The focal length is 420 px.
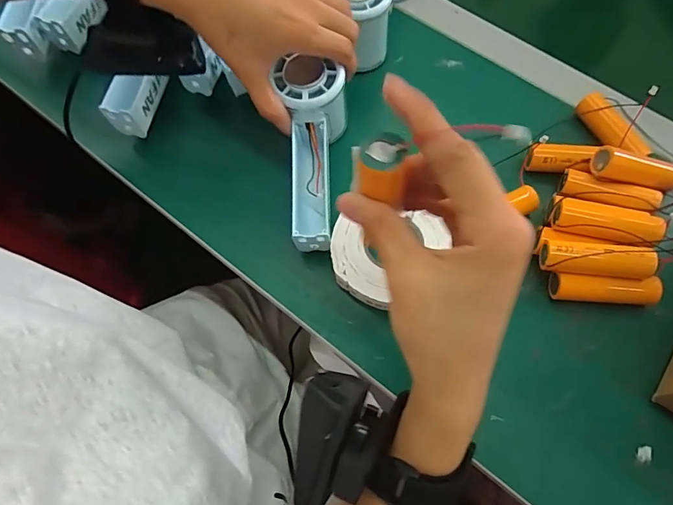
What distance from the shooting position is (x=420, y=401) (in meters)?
0.181

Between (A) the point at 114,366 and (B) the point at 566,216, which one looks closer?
(A) the point at 114,366

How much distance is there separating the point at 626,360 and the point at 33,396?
0.352 m

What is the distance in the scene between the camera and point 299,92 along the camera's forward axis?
32.1 centimetres

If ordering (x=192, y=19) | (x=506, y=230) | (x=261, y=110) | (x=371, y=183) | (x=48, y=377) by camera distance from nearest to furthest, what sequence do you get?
1. (x=506, y=230)
2. (x=371, y=183)
3. (x=48, y=377)
4. (x=192, y=19)
5. (x=261, y=110)

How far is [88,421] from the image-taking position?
212mm

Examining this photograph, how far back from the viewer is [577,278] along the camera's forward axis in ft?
0.925

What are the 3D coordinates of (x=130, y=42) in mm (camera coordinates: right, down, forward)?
(-130, -132, 292)

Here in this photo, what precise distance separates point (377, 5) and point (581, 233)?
0.792 feet

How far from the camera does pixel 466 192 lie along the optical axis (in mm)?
163

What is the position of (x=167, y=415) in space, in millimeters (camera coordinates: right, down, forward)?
(-92, 90, 232)

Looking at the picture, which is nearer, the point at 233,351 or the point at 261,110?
the point at 261,110

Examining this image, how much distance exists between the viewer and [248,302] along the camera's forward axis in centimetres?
50.3

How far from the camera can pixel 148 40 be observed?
0.955 feet

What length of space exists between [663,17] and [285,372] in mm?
1064

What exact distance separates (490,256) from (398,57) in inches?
11.97

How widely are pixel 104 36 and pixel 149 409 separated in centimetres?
23.3

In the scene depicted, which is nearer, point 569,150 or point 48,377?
point 48,377

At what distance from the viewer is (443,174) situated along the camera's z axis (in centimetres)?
16.6

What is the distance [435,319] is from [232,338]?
31.7 cm

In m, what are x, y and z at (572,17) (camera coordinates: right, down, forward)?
(0.576, -0.567, 1.022)

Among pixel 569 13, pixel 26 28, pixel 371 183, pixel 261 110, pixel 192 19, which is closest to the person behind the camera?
pixel 371 183

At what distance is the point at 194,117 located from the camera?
39.3cm
